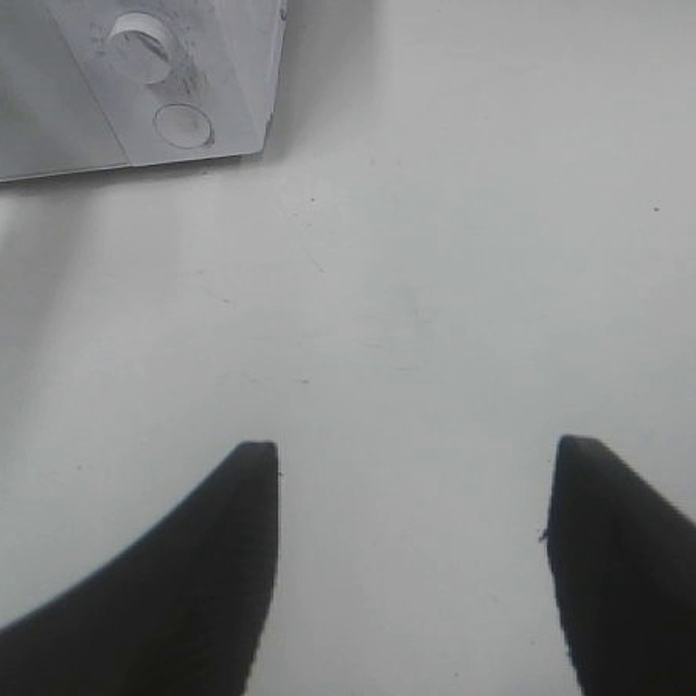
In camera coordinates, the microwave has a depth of 477 millimeters.
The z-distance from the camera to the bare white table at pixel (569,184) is 498 millimeters.
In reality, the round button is 36 millimeters wide.
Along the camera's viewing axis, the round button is 507 millimeters out.
